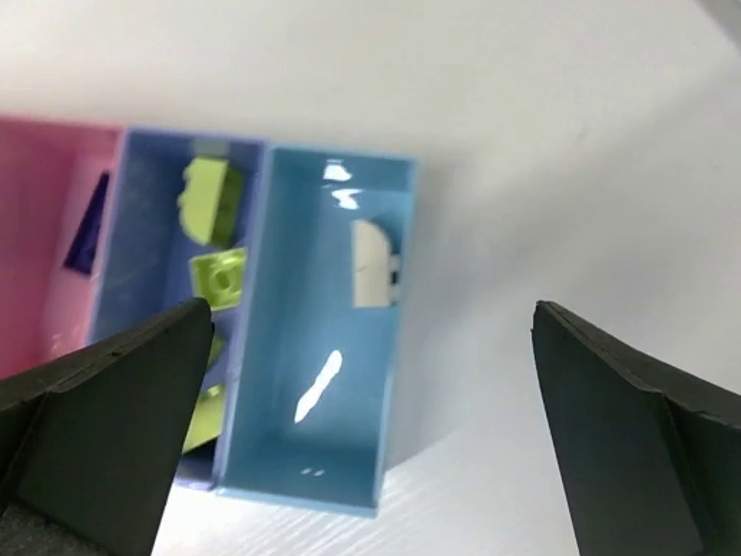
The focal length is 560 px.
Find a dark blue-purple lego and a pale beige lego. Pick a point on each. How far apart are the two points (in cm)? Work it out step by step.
Dark blue-purple lego: at (88, 227), depth ≈ 33.7 cm
Pale beige lego: at (374, 262), depth ≈ 30.3 cm
Offset in the image plane ≈ 17.5 cm
Depth offset = 33.7 - 30.3 = 3.4 cm
Total distance = sqrt(offset in the image plane^2 + depth offset^2) = sqrt(17.5^2 + 3.4^2) = 17.8 cm
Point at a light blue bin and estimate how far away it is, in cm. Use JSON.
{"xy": [314, 470], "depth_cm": 29.3}
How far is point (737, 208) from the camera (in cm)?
33.1
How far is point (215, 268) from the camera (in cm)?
30.8
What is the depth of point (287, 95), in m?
0.355
